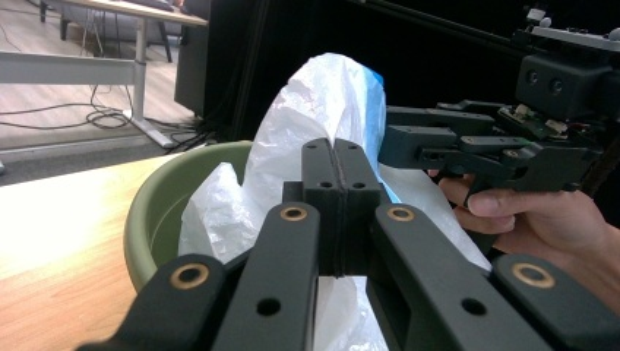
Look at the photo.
Camera distance of pixel (x=130, y=53)? I need it in m. -> 3.17 m.
Say which is more distant from the camera: pixel (x=31, y=29) or pixel (x=32, y=158). -> Pixel (x=31, y=29).
Determine whether pixel (x=576, y=160) or pixel (x=69, y=19) is closer to the camera. -> Pixel (x=576, y=160).
Next, the distance between pixel (x=69, y=19) and pixel (x=562, y=141). I need it in m. -> 3.79 m.
Which one is closer up, pixel (x=243, y=32) or pixel (x=562, y=141)? -> Pixel (x=562, y=141).
